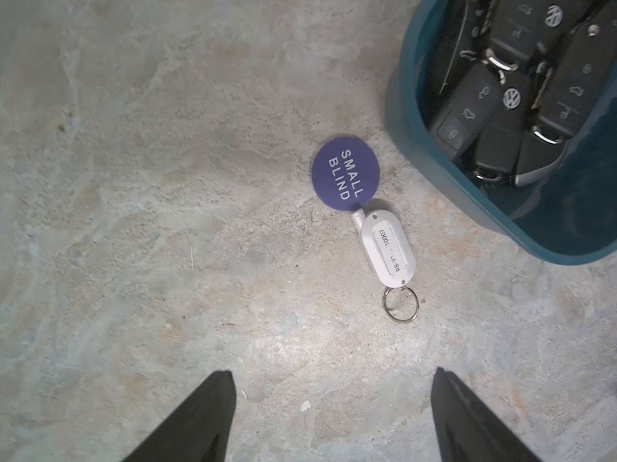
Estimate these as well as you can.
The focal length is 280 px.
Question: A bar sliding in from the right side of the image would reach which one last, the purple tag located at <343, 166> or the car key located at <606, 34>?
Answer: the purple tag

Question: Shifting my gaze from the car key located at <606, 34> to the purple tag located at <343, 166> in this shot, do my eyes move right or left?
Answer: left

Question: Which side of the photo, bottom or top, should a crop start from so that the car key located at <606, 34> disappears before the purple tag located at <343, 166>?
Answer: top

